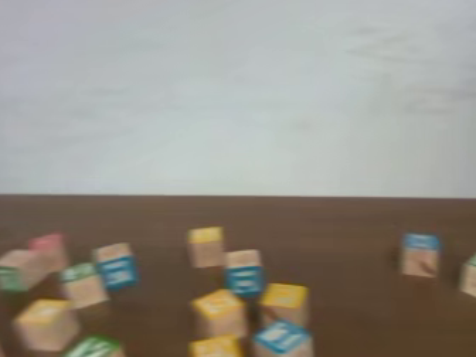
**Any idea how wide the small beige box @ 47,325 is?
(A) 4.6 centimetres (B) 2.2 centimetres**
(A) 4.6 centimetres

